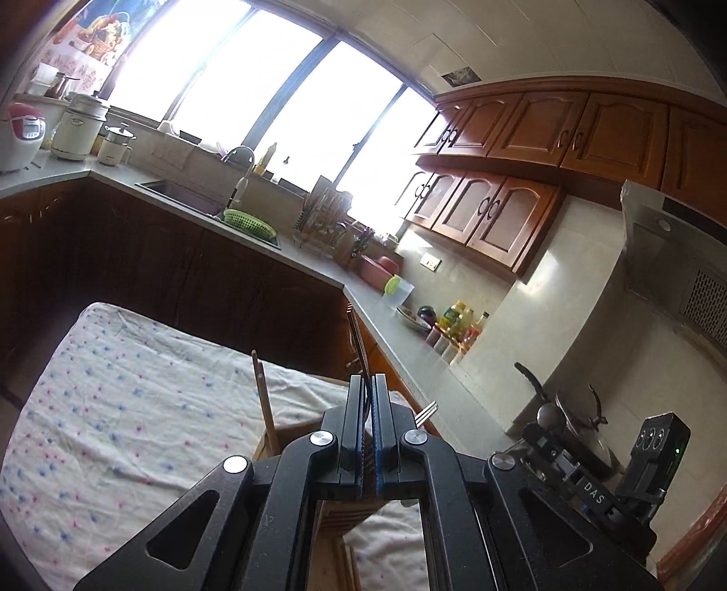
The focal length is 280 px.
I want to know how far point (146,235) is from the camera. Round it.
88 cm
How much farther from the camera is point (149,202) than point (148,405)? Round it.
55 cm
By how much does the camera's distance to point (454,325) exceed its distance to point (522,143)? Round it.
42 cm
What's the depth of point (311,113) in this frame? Round it.
150 cm
